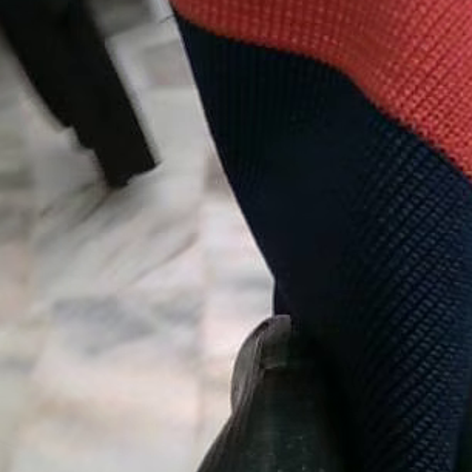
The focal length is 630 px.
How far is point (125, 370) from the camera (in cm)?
94.1
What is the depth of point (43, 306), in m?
1.03
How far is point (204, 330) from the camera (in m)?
0.98
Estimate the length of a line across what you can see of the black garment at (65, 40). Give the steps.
Actual span ~ 12.6 cm
Endpoints: (23, 68), (92, 24)
Span in pixels = sqrt((92 - 23)**2 + (68 - 24)**2) = 82 px
